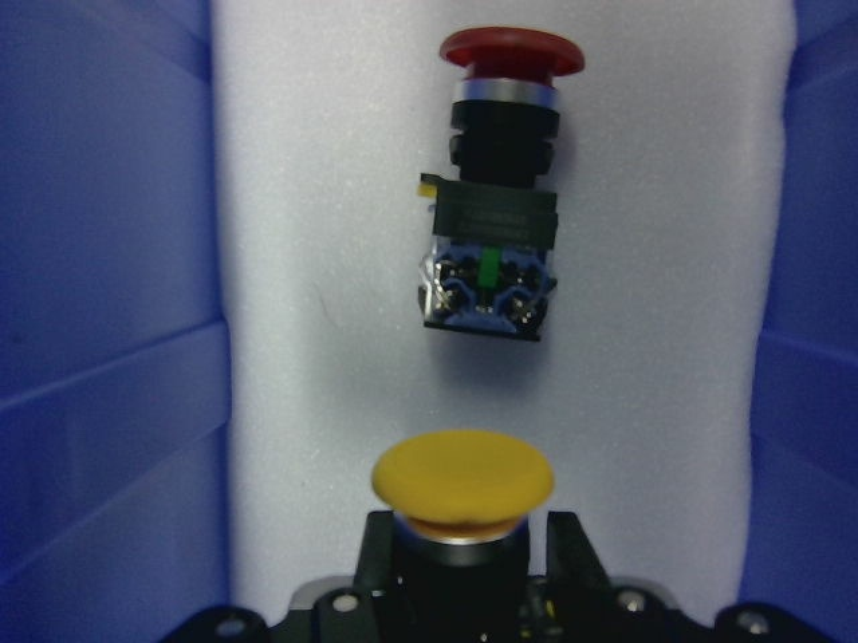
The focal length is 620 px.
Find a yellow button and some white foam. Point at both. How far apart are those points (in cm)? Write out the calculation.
Yellow button: at (463, 478), depth: about 12.8 cm
White foam: at (633, 391), depth: about 20.0 cm
Gap in the image plane: about 5.9 cm
Depth gap = 20.0 - 12.8 = 7.2 cm
Straight-line distance = sqrt(gap in the image plane^2 + depth gap^2) = sqrt(5.9^2 + 7.2^2) = 9.3 cm
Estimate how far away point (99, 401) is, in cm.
13.3
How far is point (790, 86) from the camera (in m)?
0.183
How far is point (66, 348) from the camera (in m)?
0.124
